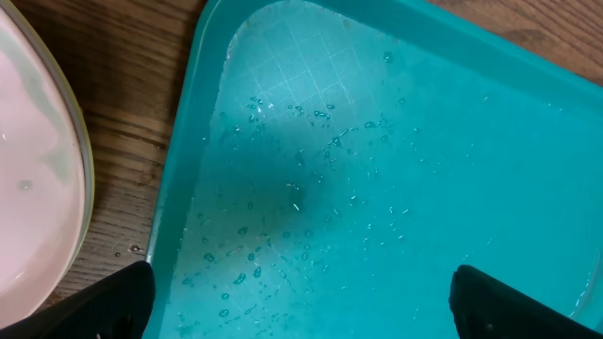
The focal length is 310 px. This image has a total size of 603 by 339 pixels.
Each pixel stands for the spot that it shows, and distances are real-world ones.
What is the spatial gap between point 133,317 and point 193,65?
0.330 feet

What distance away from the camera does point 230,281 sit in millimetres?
177

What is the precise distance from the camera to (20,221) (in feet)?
0.435

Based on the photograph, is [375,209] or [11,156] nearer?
[11,156]

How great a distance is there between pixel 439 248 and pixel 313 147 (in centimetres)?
11.9

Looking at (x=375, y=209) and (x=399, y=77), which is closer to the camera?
(x=399, y=77)

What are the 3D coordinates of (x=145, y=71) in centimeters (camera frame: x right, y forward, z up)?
(-7.1, 13.7, 4.5)

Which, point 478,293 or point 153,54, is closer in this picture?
point 478,293

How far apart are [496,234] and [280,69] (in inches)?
7.57

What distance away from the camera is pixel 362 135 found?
0.171 metres

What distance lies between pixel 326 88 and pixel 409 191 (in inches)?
3.30

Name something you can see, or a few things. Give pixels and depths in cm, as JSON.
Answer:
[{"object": "tray", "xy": [293, 65], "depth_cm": 15.1}]

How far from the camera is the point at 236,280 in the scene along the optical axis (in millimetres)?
177

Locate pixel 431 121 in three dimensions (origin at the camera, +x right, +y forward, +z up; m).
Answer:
(0.076, 0.179, 0.029)

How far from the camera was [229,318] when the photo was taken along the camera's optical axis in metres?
0.184

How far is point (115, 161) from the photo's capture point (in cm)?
14.5

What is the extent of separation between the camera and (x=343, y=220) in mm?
184

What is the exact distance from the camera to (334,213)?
0.595ft
